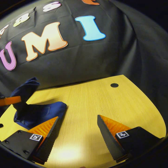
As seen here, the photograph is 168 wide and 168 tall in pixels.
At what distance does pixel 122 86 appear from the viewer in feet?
1.493

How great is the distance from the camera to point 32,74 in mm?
529

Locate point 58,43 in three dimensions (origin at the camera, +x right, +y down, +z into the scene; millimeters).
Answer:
(-175, -334, 447)

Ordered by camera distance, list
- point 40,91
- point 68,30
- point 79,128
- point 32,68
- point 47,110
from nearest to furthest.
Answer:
point 79,128 < point 47,110 < point 68,30 < point 32,68 < point 40,91

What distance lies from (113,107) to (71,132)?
0.757 ft

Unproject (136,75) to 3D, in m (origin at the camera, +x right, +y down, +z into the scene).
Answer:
(0.509, -0.091, 0.583)

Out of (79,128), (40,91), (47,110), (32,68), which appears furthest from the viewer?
(40,91)

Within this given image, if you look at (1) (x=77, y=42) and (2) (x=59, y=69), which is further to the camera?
(2) (x=59, y=69)

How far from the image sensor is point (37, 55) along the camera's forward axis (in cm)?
46.1

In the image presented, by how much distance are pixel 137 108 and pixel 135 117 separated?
0.053 m

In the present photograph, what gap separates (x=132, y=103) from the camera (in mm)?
307

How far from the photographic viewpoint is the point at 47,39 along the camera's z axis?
0.420 m

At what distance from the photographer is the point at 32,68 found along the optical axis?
1.656ft

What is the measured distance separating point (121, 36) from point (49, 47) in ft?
1.912

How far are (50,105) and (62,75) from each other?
11.25 inches

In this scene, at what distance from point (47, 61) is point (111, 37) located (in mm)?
536

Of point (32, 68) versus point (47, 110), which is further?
point (32, 68)

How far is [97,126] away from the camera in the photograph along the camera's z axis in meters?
0.252

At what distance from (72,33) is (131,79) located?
2.183 ft

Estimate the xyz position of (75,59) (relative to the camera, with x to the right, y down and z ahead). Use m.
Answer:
(-0.058, -0.197, 0.511)

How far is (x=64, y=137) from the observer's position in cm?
21.9

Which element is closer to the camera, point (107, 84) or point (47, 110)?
point (47, 110)

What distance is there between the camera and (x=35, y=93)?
611 millimetres
